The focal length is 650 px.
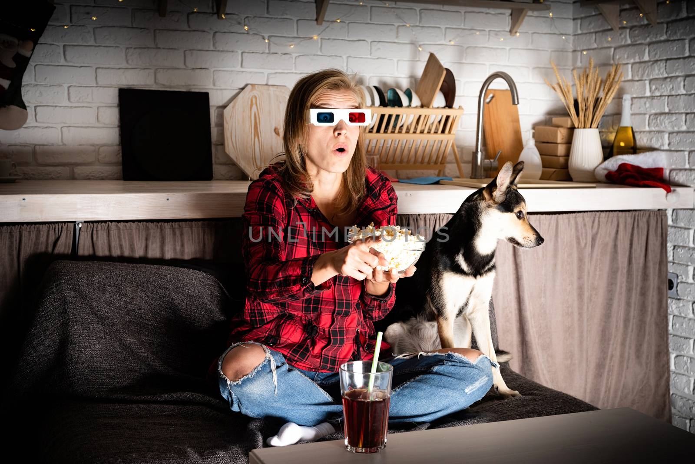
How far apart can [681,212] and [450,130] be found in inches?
39.3

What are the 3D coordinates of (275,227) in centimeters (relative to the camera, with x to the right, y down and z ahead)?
(-18, -1, 164)

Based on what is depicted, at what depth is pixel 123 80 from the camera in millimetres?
2510

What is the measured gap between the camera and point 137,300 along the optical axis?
184 cm

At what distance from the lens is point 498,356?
6.91 feet

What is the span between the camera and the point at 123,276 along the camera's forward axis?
6.05 feet

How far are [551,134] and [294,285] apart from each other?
1.86 metres

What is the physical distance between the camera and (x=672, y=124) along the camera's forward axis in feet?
8.54

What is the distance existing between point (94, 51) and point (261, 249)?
1365 mm

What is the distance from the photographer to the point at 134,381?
5.78 feet

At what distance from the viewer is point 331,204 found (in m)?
1.79

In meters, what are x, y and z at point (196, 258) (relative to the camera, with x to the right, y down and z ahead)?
(-0.49, 0.09, 2.11)

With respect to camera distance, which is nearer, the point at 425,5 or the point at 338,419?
the point at 338,419

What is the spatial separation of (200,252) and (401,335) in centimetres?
71

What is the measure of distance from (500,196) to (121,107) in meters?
1.52

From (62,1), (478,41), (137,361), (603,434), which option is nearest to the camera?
(603,434)

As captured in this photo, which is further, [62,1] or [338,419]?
[62,1]

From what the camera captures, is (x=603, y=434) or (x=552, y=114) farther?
(x=552, y=114)

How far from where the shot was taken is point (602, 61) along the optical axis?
2930mm

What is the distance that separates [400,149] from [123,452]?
180 centimetres

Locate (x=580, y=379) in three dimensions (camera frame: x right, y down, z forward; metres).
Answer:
(0.94, 0.59, 2.60)

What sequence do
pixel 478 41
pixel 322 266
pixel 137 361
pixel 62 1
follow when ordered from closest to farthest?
pixel 322 266 → pixel 137 361 → pixel 62 1 → pixel 478 41

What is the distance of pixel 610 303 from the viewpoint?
262 centimetres
